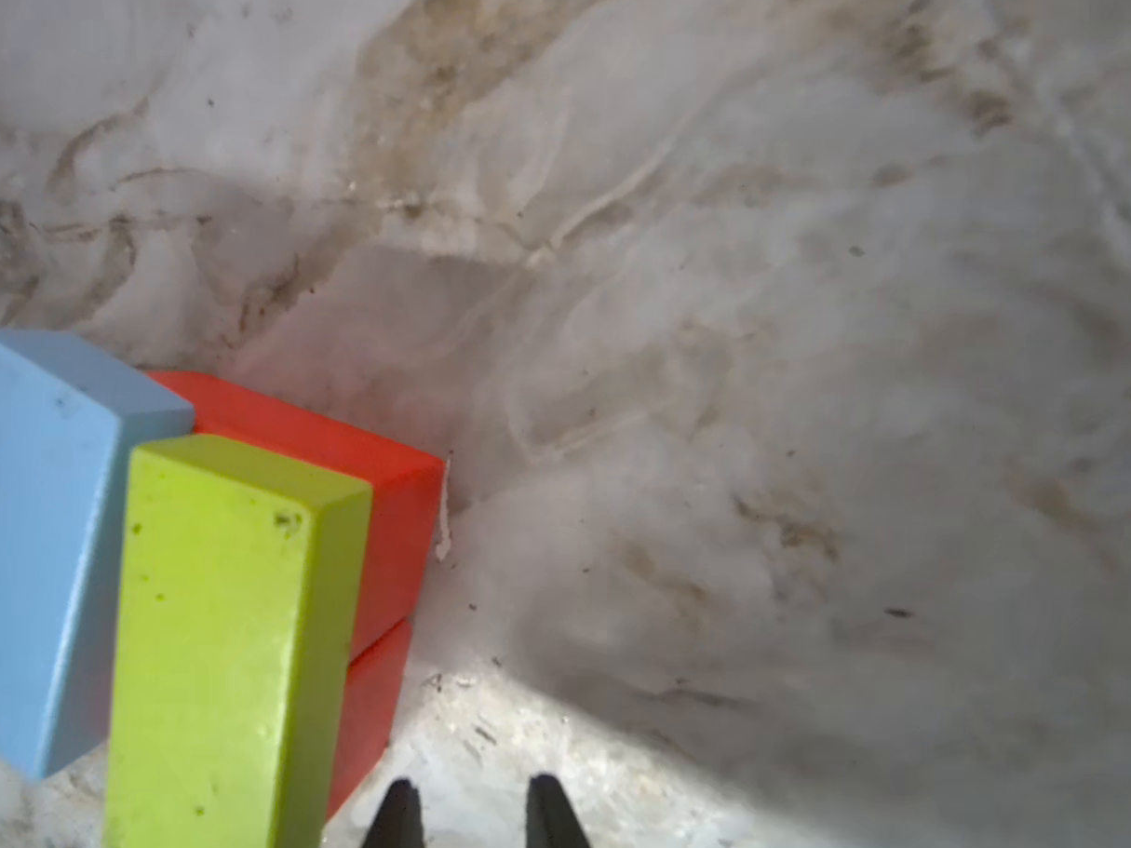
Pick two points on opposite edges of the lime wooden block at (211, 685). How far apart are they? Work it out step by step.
Physical size ≈ 3.1 cm
Opposite edges: (116, 672), (341, 704)
Size in pixels = √((341 − 116)² + (704 − 672)²) = 227 px
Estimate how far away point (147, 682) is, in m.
0.085
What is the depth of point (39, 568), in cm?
9.1
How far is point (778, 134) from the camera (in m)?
0.091
